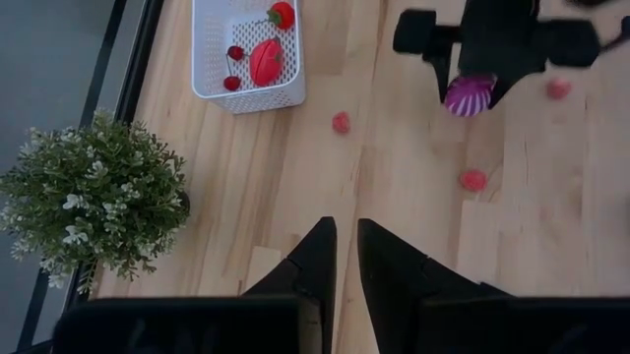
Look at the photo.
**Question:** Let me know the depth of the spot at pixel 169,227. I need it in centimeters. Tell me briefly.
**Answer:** The distance between the lens and the spot at pixel 169,227 is 35.1cm.

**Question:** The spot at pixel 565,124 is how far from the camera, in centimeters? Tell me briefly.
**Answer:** The depth of the spot at pixel 565,124 is 41.6cm.

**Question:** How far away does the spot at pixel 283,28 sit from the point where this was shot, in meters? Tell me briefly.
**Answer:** The spot at pixel 283,28 is at a depth of 0.499m.

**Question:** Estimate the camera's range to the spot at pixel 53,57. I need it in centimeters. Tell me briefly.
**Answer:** Measured from the camera, the spot at pixel 53,57 is 167.1cm away.

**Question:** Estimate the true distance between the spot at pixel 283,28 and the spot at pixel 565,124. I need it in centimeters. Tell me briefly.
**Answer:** The straight-line distance between the spot at pixel 283,28 and the spot at pixel 565,124 is 42.4cm.

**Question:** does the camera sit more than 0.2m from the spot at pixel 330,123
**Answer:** yes

